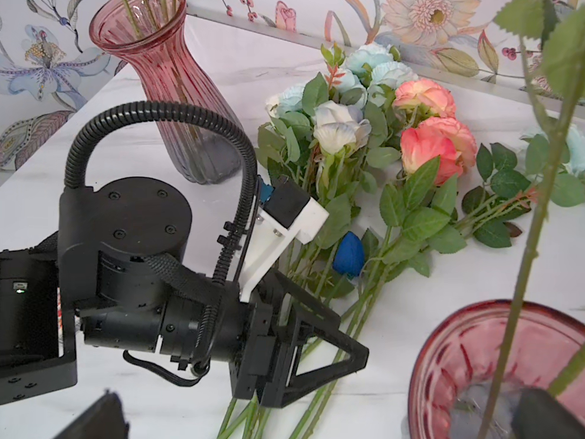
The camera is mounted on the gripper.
The camera is separated from point [506, 115] by forty-nine centimetres.
In this image, the depth of point [280, 387] is roughly twenty-seven centimetres.
The real-world distance between point [177, 68] and point [506, 115] is approximately forty-one centimetres.
Subtracting the depth of point [434, 131] from that of point [397, 25] gives sixteen centimetres.
Between point [434, 131] and point [280, 387], the distance is twenty-eight centimetres.
Measured in 3D, the distance from point [397, 25] to point [181, 403] is fifty-three centimetres.
In camera coordinates, point [181, 403] has a depth of forty-two centimetres.
Seen from the camera, point [367, 241] lies at a depth of forty-four centimetres.
